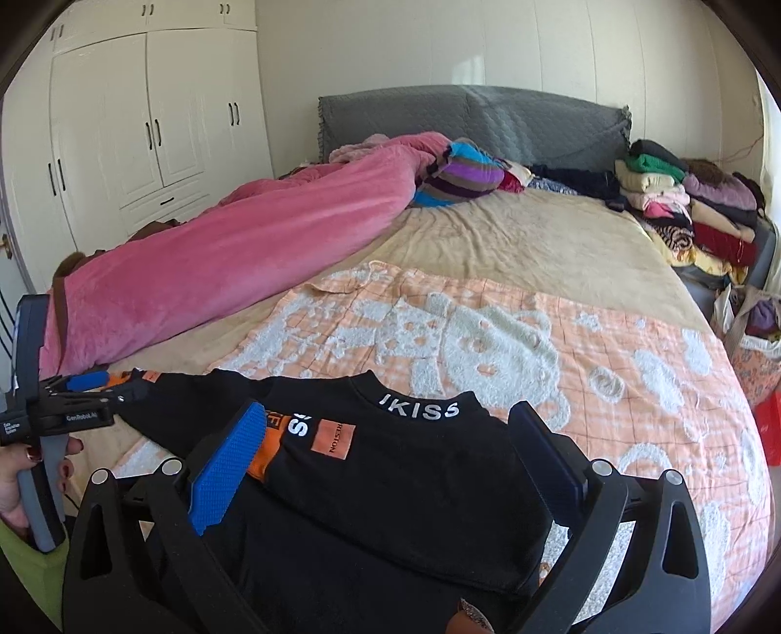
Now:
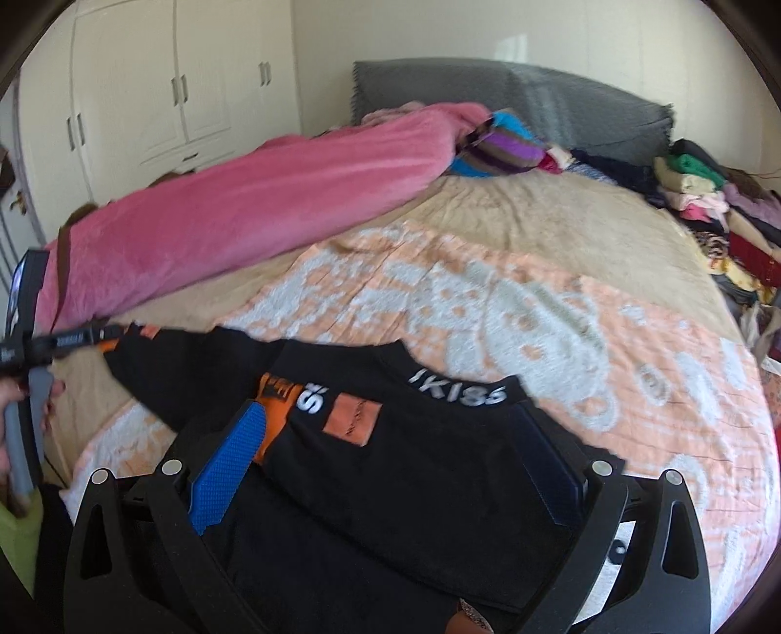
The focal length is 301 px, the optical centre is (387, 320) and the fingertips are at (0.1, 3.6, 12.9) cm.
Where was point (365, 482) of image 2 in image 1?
[347, 487]
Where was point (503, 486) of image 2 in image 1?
[462, 483]
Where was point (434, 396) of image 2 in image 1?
[400, 414]
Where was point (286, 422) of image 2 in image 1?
[280, 445]
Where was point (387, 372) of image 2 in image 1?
[360, 398]
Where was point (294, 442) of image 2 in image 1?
[287, 460]
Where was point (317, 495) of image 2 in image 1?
[309, 500]
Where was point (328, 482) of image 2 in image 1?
[317, 489]
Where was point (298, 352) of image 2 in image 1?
[286, 387]
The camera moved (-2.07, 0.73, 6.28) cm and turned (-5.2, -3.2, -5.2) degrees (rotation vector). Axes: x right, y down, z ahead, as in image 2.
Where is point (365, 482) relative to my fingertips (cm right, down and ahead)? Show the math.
Same point in image 1: (347, 487)
Lens distortion: too large to triangulate
Estimated depth ≈ 22.1 cm
Right of the camera ≈ -1.8 cm
Down from the camera ≈ 13.3 cm
From the fingertips = (right, down, depth) − fingertips = (-1.8, 13.3, 22.1) − (0.1, 3.6, 12.9) = (-1.9, 9.7, 9.2) cm
Between the fingers? no
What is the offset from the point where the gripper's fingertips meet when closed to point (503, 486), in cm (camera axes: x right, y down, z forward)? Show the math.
Same point in image 1: (462, 483)
Lens distortion: too large to triangulate
Estimated depth ≈ 21.1 cm
Right of the camera ≈ 9.7 cm
Down from the camera ≈ 13.9 cm
From the fingertips = (right, down, depth) − fingertips = (9.7, 13.9, 21.1) − (0.1, 3.6, 12.9) = (9.6, 10.3, 8.2) cm
Between the fingers? no
